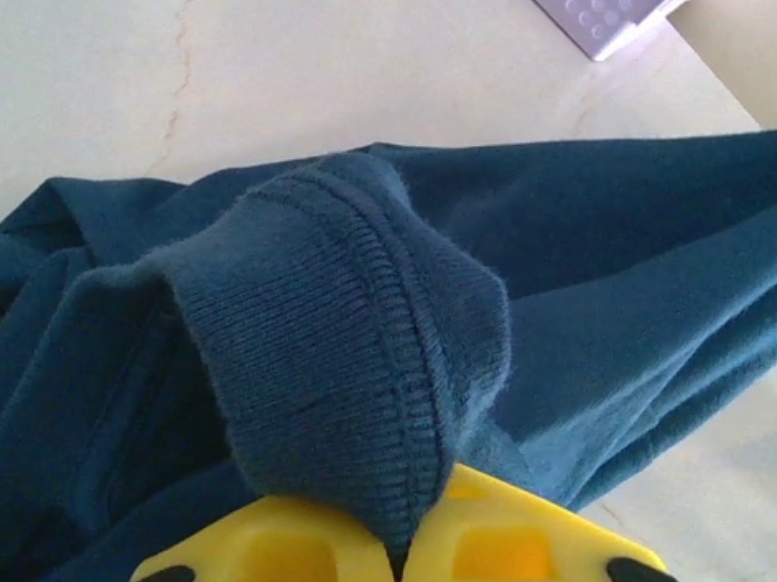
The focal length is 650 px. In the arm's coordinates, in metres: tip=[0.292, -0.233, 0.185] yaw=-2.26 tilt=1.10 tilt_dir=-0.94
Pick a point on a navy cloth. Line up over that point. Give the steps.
Navy cloth: pixel (384, 272)
Going straight down, the gripper lands at: (401, 494)
Gap right in the picture ≈ -0.017 m
Gap up in the picture ≈ 0.016 m
Picture right, in the arm's axes = (cos(yaw), sin(yaw)) = (cos(-2.26), sin(-2.26)) = (-0.636, -0.772)
Picture up, in the arm's axes = (-sin(yaw), cos(yaw)) = (0.772, -0.636)
Move = gap right × picture right + gap up × picture up = -0.017 × (-0.636, -0.772) + 0.016 × (0.772, -0.636) = (0.023, 0.003) m
Goal = tip + move = (0.292, -0.233) + (0.023, 0.003) = (0.315, -0.230) m
Length of the move = √(0.023² + 0.003²) = 0.023 m
Lined up already (within 0.02 m)? 0.023 ≥ 0.02, so no
